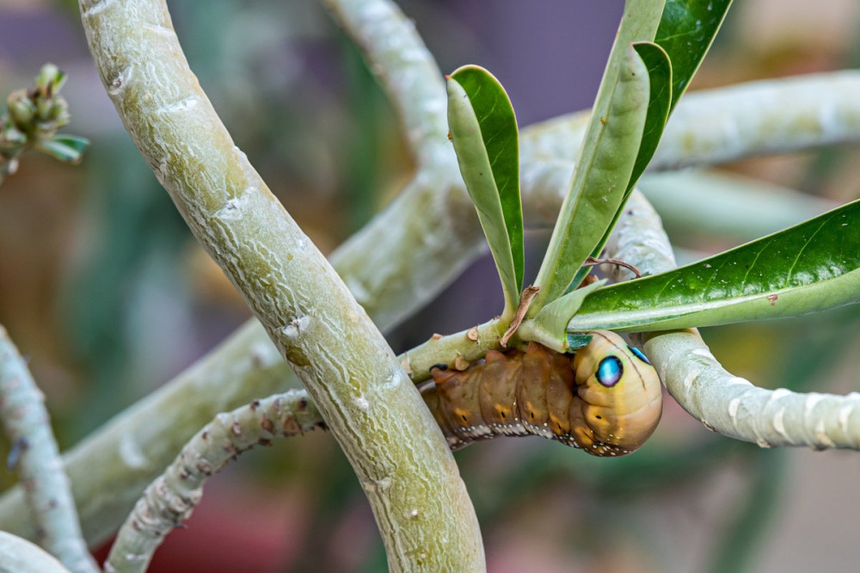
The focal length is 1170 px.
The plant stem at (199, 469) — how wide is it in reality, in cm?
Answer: 0.5cm.
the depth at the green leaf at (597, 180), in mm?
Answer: 139mm.
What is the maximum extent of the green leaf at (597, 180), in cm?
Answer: 3.3cm.
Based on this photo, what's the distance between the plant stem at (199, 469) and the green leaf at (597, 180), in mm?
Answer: 69mm.
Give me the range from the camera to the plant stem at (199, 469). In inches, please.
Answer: 6.4in.
